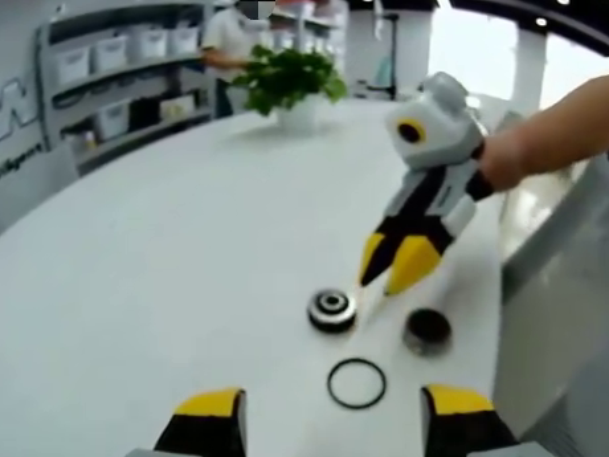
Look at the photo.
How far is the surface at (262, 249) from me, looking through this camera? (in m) 0.340 meters
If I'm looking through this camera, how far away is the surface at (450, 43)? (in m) 3.846 meters
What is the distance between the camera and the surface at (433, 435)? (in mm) 63 millimeters
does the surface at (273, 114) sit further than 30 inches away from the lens yes
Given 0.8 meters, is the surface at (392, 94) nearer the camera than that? no
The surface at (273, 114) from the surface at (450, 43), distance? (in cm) 480.4 centimeters
